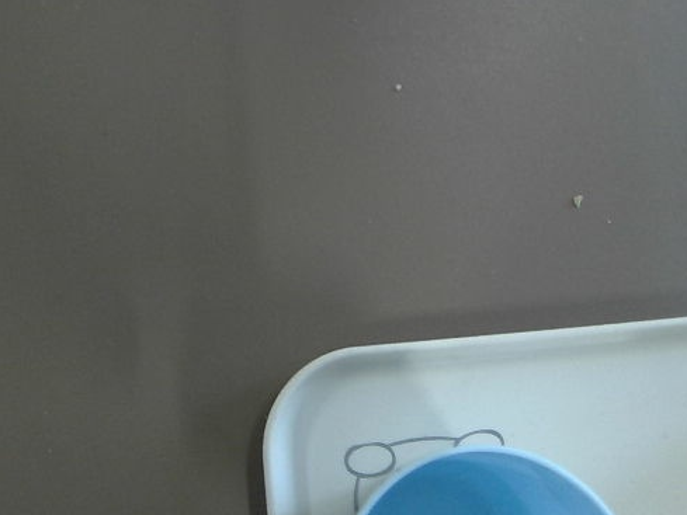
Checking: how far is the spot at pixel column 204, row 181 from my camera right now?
248 mm
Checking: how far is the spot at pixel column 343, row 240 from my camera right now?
254 mm
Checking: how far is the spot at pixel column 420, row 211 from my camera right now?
260 mm
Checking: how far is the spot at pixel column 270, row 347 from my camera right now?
247 mm
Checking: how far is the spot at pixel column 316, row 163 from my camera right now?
255 mm
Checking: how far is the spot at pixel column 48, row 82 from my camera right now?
242 mm
